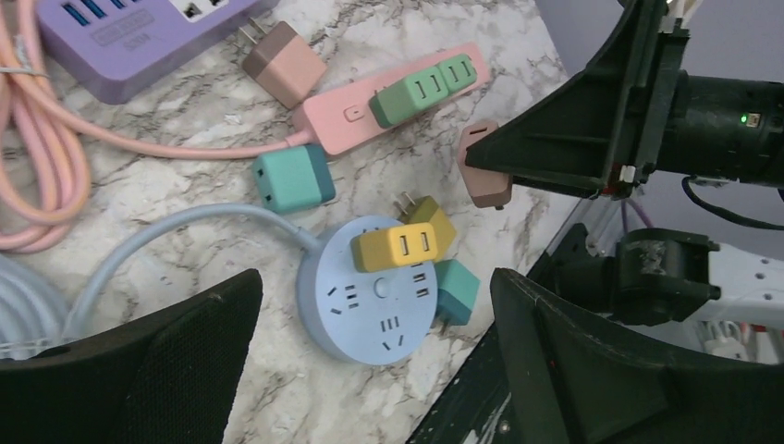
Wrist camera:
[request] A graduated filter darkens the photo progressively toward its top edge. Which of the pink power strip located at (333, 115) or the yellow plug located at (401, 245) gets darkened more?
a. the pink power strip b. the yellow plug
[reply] a. the pink power strip
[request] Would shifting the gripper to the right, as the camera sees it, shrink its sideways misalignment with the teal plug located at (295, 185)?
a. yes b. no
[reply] b. no
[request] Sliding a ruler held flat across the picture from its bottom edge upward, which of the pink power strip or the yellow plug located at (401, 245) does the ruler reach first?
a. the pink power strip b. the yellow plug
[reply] b. the yellow plug
